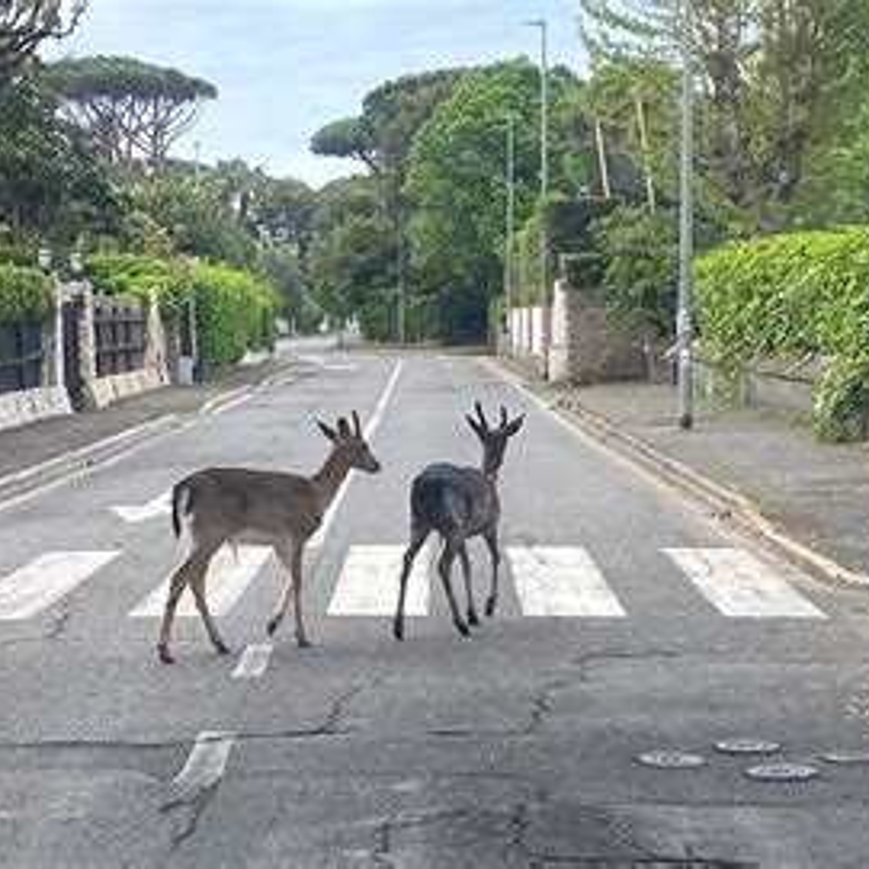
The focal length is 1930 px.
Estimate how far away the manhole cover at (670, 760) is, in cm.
841.4
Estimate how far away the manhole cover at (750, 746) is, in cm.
866.4
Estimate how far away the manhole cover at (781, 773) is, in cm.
810.2
